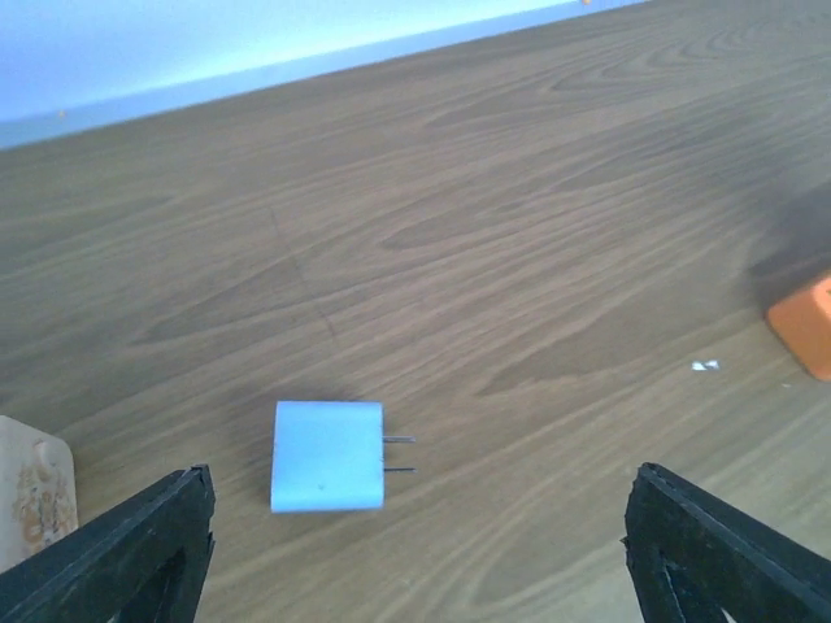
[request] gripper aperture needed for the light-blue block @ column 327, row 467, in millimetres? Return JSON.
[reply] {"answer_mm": 41}
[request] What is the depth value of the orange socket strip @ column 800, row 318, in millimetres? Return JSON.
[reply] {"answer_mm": 277}
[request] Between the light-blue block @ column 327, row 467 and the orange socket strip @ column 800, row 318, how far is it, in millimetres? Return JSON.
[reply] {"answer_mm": 266}
